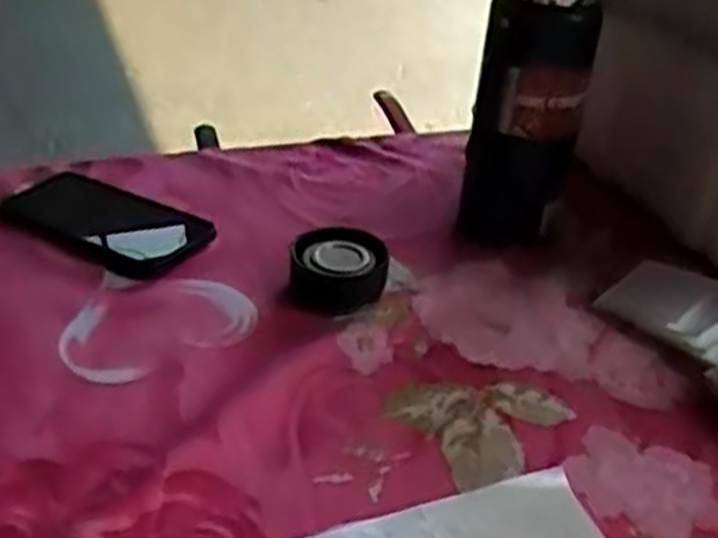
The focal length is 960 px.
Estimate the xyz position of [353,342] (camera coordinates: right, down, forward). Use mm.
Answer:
(-3, 47, 605)

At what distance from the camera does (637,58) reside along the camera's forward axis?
0.77 metres

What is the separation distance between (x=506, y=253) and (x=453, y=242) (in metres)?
0.05

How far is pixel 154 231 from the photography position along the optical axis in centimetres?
64.3

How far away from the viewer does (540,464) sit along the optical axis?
545mm

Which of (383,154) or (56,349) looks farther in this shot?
(383,154)

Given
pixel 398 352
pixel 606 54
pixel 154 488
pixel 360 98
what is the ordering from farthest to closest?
1. pixel 360 98
2. pixel 606 54
3. pixel 398 352
4. pixel 154 488

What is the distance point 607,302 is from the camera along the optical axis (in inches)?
26.20

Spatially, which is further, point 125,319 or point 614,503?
point 125,319

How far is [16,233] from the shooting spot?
65.2cm

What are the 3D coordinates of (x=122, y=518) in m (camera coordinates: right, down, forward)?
(-0.119, 0.126, 0.479)

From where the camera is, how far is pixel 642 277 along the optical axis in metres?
0.68

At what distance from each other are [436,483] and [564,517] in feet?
0.23

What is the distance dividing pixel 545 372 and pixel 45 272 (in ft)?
1.08

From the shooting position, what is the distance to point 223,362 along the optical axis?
0.57m

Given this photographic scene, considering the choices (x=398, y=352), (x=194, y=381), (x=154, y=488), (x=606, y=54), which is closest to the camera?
(x=154, y=488)

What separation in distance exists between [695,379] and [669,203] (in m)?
0.16

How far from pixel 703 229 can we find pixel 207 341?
0.37 m

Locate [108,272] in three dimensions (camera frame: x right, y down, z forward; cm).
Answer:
(-16.8, 0.2, 63.6)

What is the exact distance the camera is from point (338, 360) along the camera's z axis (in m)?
0.59

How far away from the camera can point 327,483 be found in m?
0.52

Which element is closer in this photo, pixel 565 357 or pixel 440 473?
pixel 440 473

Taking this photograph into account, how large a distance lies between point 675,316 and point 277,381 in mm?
267
